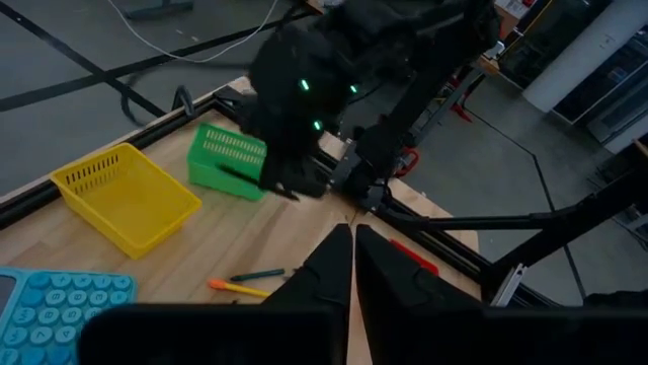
(1) If the camera were rotated 180 degrees about its viewing axis, would the blue calculator at x=53, y=299 appear to the left of the gripper? Format: JSON
Solution: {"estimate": "no"}
(2) Were the yellow pencil at x=217, y=283 swapped with the blue calculator at x=53, y=299, would the yellow pencil at x=217, y=283 move toward the left side of the frame? Format: JSON
Solution: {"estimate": "yes"}
